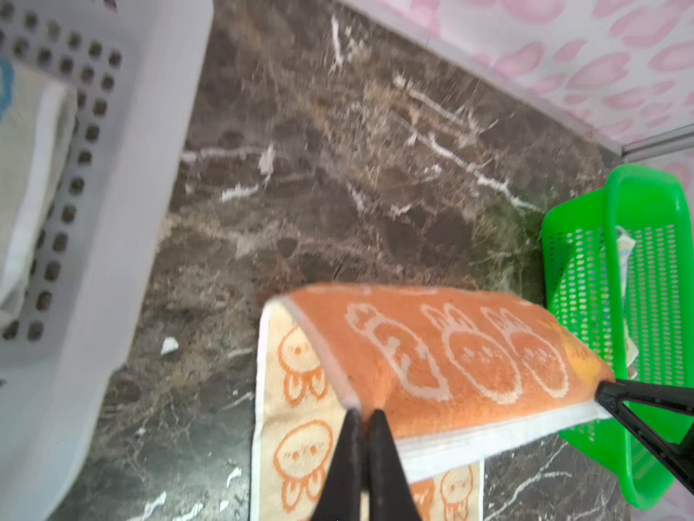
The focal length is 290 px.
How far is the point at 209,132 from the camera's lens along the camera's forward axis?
0.720ft

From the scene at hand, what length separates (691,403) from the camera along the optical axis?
0.183 metres

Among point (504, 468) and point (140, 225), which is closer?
point (140, 225)

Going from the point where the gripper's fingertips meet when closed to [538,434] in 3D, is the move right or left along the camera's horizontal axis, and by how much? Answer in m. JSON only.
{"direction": "right", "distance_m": 0.108}

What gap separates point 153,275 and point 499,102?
41.8cm

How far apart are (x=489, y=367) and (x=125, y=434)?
0.228 meters

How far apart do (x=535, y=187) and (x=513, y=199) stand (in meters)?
0.056

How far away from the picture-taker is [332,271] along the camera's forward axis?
259 millimetres

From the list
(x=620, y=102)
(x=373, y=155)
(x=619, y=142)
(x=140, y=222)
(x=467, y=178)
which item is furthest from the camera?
(x=619, y=142)

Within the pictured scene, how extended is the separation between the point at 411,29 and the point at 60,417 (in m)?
0.388

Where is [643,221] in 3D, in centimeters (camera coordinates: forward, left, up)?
(43.5, -47.1, 5.7)

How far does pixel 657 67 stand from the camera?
37.2 cm

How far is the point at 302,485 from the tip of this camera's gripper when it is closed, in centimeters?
19.0

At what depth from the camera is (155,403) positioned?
0.658ft

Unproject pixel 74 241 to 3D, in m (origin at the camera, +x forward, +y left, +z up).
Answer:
(0.183, 0.161, 0.011)

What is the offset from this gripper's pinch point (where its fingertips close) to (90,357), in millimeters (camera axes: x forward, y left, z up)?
(11, 92, 20)

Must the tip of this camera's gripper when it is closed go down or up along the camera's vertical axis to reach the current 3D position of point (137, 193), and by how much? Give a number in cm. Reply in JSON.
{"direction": "up", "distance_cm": 7.4}

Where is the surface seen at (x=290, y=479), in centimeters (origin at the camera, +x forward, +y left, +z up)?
(23.4, 4.4, -16.2)

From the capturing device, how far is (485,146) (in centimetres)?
35.4

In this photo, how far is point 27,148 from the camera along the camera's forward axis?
0.507 feet

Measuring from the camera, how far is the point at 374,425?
84 millimetres

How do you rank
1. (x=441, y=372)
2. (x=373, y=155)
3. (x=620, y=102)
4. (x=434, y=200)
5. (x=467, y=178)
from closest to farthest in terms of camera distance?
(x=441, y=372) → (x=373, y=155) → (x=434, y=200) → (x=467, y=178) → (x=620, y=102)

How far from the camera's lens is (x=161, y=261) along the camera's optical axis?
0.204 m

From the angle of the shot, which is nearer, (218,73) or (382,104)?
(218,73)

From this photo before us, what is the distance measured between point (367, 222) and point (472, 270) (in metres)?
0.149

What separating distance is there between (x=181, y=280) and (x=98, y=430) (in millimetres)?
95

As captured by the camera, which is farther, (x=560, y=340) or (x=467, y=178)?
(x=467, y=178)
